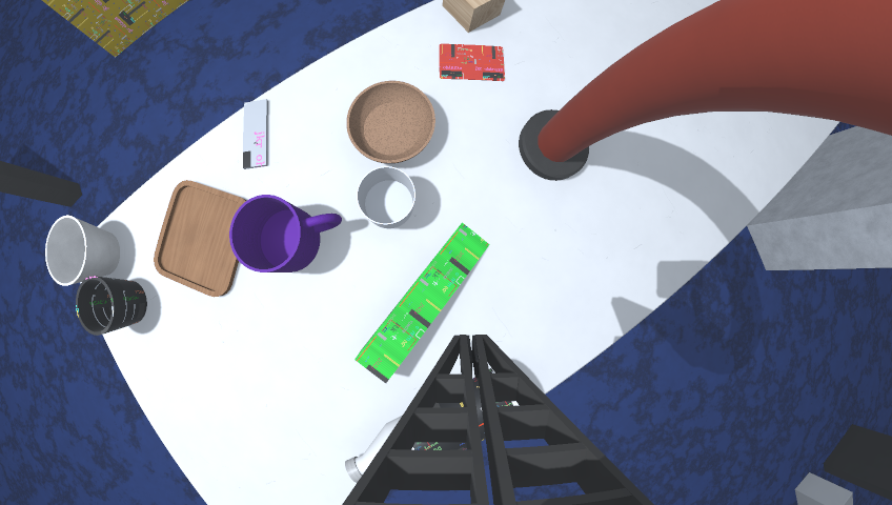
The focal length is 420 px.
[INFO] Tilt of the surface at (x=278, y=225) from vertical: 90 deg
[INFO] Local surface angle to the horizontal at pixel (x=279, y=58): 0 deg
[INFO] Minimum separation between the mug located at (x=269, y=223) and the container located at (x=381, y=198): 2.3 cm
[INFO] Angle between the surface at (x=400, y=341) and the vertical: 75 deg
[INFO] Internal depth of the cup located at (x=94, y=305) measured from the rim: 7.6 cm
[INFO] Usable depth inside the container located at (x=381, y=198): 5.6 cm
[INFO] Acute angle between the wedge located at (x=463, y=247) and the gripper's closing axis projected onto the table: 52 deg
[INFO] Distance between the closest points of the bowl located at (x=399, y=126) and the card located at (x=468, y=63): 5.2 cm
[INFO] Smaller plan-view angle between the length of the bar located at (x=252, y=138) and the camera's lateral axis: 85 deg
